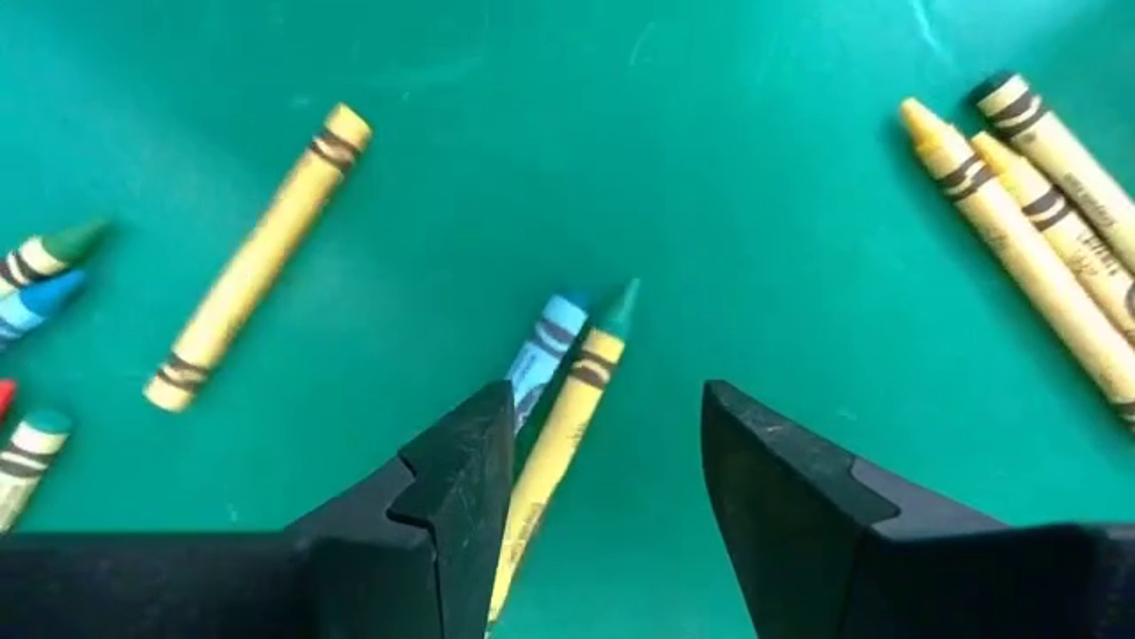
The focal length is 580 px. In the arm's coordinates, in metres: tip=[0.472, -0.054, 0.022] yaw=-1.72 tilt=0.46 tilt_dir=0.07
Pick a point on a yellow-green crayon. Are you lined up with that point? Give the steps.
Yellow-green crayon: pixel (564, 426)
Going straight down, the gripper lands at: (618, 406)
Offset right in the image ≈ -0.011 m
Offset up in the image ≈ -0.005 m
Image right, in the arm's axes = (cos(yaw), sin(yaw)) = (cos(-1.72), sin(-1.72)) = (-0.149, -0.989)
Image up, in the arm's axes = (-sin(yaw), cos(yaw)) = (0.989, -0.149)
Move = offset right × image right + offset up × image up = -0.011 × (-0.149, -0.989) + (-0.005) × (0.989, -0.149) = (-0.003, 0.012) m
Target = tip + move = (0.472, -0.054) + (-0.003, 0.012) = (0.469, -0.042) m
Distance to move = √((-0.003)² + 0.012²) = 0.012 m
Lined up (within 0.02 m)? 0.012 < 0.02, so yes
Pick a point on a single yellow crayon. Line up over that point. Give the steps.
Single yellow crayon: pixel (258, 258)
Going straight down, the gripper lands at: (618, 406)
Offset right in the image ≈ -0.082 m
Offset up in the image ≈ 0.033 m
Image right, in the arm's axes = (cos(yaw), sin(yaw)) = (cos(-1.72), sin(-1.72)) = (-0.149, -0.989)
Image up, in the arm's axes = (-sin(yaw), cos(yaw)) = (0.989, -0.149)
Move = offset right × image right + offset up × image up = -0.082 × (-0.149, -0.989) + 0.033 × (0.989, -0.149) = (0.045, 0.076) m
Target = tip + move = (0.472, -0.054) + (0.045, 0.076) = (0.517, 0.022) m
Distance to move = √(0.045² + 0.076²) = 0.088 m
Lined up to begin with (within 0.02 m)? 0.088 ≥ 0.02, so no
